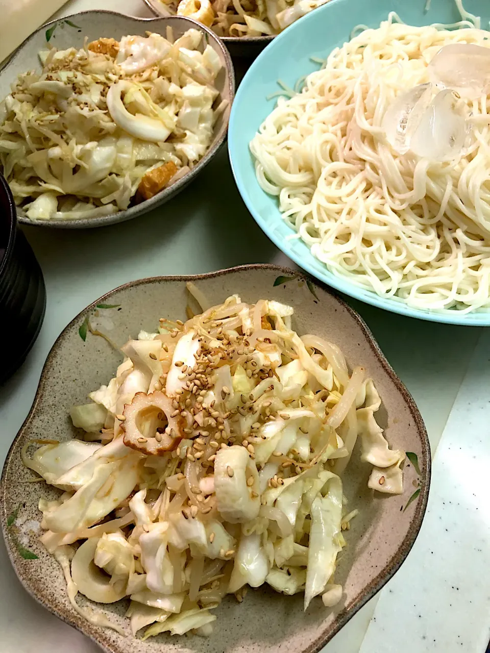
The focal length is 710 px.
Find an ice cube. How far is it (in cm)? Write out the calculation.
Pixel: (406, 116)
Edges: (391, 145), (422, 83)
Size in the image = √((422 - 391)² + (145 - 83)²) = 69 px
Physical size ≈ 3.5 cm
Distance from the camera = focal length × physical size / size in the image = 710 × 3.5 / 69 = 36.0 cm
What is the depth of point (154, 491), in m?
0.298
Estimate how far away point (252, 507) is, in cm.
27.0
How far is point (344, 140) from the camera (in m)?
0.386
